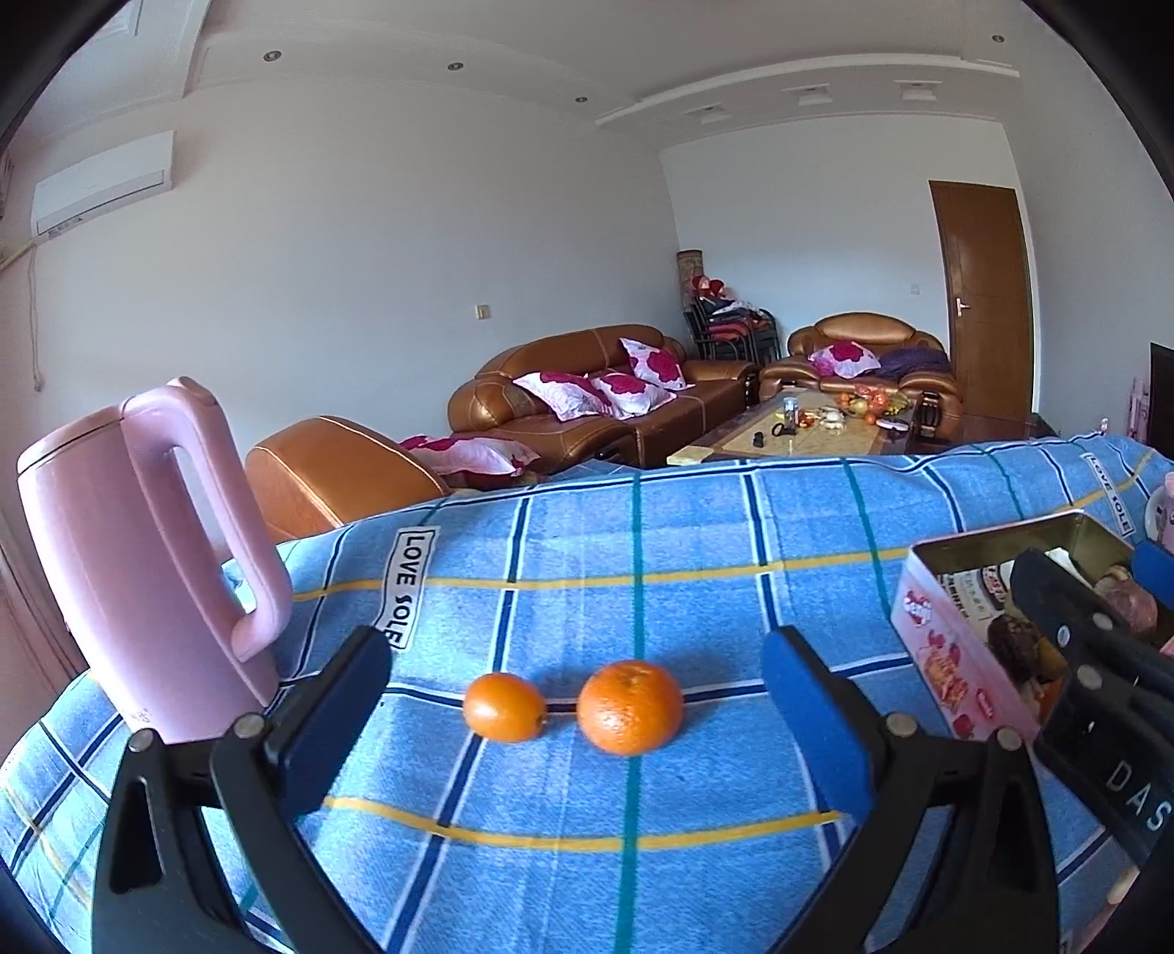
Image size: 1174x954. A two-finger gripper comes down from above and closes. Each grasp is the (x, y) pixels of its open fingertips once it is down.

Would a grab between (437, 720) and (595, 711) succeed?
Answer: No

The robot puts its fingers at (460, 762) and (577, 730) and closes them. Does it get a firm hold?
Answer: No

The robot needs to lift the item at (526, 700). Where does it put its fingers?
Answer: [[478, 782], [522, 670]]

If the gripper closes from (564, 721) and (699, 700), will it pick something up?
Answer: Yes

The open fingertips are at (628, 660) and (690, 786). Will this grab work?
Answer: Yes

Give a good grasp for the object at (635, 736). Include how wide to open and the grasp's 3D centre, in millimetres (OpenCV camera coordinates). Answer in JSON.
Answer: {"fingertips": [[560, 732], [706, 710]], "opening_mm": 68, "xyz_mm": [27, 101, 186]}

